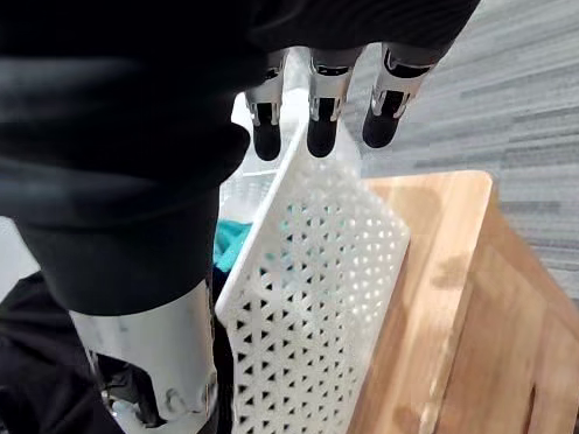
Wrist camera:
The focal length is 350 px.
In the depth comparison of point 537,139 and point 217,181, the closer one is point 217,181.
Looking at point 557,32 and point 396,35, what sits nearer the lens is point 396,35.
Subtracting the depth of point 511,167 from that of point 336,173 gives -19 in.
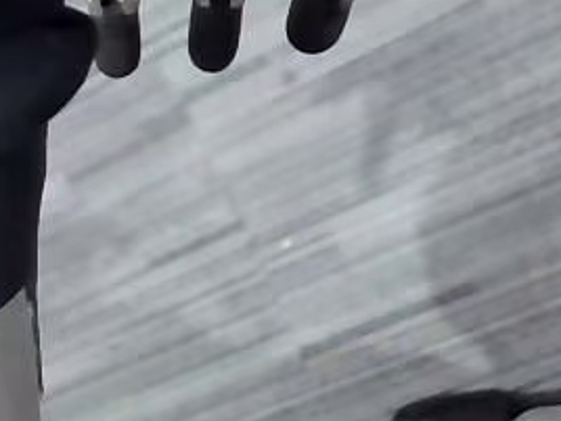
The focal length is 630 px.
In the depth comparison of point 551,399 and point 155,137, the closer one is point 551,399.
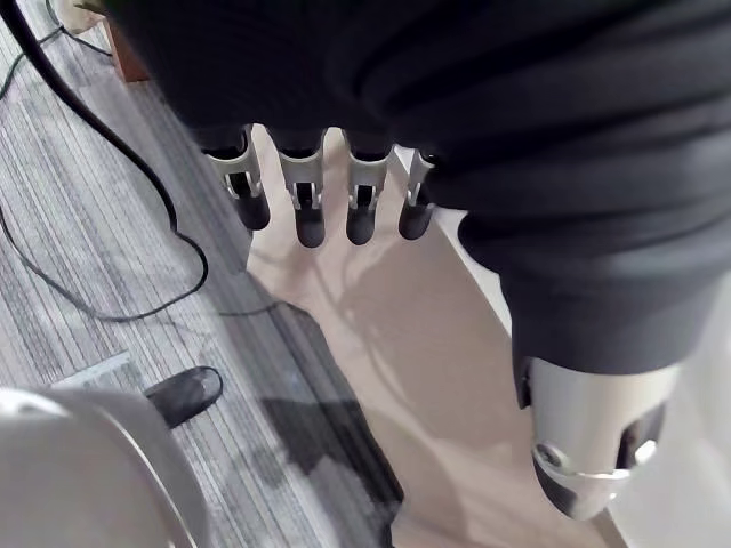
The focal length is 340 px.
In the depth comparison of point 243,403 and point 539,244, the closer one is point 539,244.
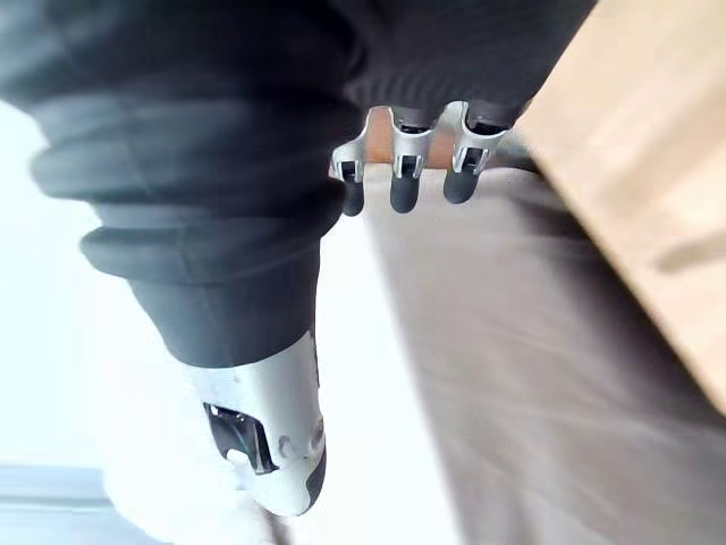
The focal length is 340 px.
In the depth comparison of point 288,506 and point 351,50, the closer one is point 351,50.
